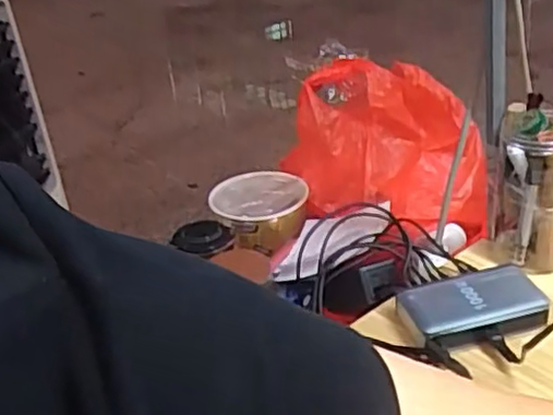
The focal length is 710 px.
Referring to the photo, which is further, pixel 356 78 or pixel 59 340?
pixel 356 78

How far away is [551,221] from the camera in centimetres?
70.0

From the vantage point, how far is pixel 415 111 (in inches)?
41.45

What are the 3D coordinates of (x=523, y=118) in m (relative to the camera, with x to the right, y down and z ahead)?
(0.244, -0.088, 0.698)

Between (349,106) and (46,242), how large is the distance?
89.0 cm

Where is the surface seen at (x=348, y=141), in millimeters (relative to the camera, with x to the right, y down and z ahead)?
(107, -98, 1059)

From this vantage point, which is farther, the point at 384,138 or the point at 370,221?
the point at 384,138

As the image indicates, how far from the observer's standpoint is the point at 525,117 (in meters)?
0.696

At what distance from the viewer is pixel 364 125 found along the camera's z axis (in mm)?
1051

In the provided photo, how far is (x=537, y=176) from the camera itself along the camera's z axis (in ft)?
2.267

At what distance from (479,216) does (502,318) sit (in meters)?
0.360

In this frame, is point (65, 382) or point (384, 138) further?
point (384, 138)

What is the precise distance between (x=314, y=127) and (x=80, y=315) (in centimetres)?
89.3

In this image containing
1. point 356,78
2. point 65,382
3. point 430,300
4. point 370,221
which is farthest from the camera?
point 356,78

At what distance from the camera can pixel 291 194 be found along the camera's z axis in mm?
1100

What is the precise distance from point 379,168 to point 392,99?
111mm

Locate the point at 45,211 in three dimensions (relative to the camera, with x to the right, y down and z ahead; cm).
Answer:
(-6.7, 0.1, 20.9)

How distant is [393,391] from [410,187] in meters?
0.730

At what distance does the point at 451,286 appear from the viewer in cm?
67.9

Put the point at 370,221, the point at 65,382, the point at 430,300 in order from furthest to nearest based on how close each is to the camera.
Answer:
the point at 370,221 → the point at 430,300 → the point at 65,382

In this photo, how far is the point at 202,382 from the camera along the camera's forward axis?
8.45 inches

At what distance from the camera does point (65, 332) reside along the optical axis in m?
0.194
